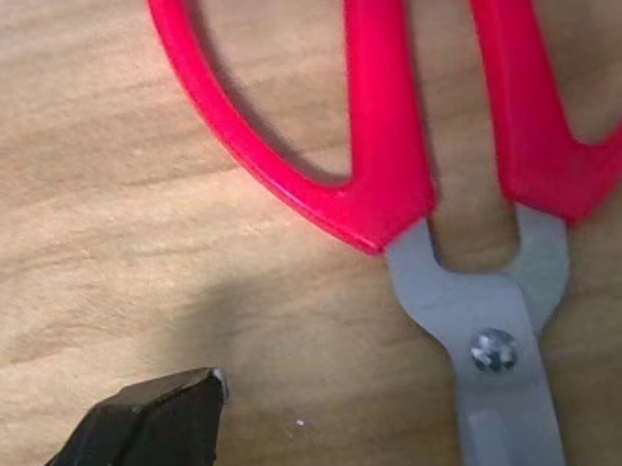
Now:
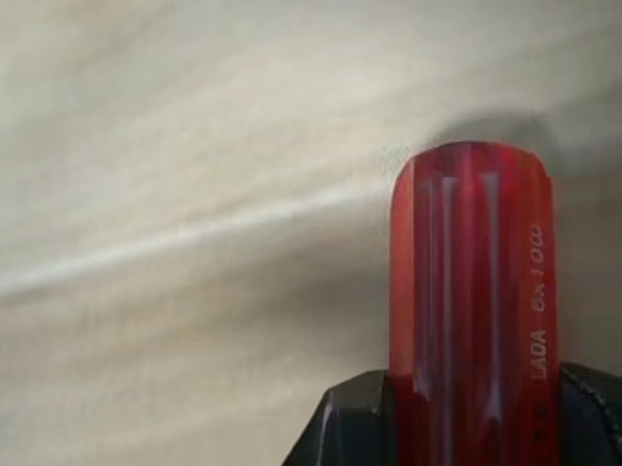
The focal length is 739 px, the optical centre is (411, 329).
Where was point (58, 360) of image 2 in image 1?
out of view
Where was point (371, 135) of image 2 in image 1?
out of view
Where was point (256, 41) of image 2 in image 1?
out of view
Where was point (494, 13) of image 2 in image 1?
out of view
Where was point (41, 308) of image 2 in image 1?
out of view
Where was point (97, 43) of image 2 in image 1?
out of view
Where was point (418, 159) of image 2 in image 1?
out of view
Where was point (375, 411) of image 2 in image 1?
on the gripper
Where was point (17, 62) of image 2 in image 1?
out of view
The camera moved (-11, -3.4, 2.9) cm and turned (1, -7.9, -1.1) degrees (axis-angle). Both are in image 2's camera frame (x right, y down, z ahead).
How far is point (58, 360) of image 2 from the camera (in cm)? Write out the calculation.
Match in image 1: out of view, so can't triangulate
Depth by eye ~ 12.3 cm
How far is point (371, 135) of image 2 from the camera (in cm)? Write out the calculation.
Match in image 1: out of view, so can't triangulate
Depth by eye ~ 11.8 cm
